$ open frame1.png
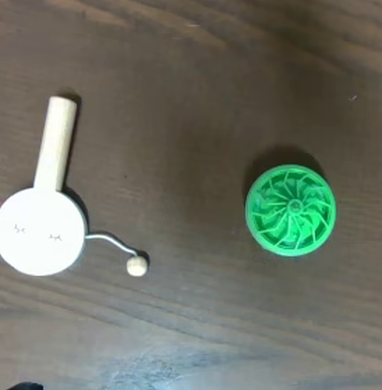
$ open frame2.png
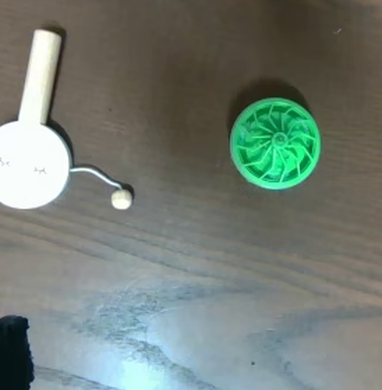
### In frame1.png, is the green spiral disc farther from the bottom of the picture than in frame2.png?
no

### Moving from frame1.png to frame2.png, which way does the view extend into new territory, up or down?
down

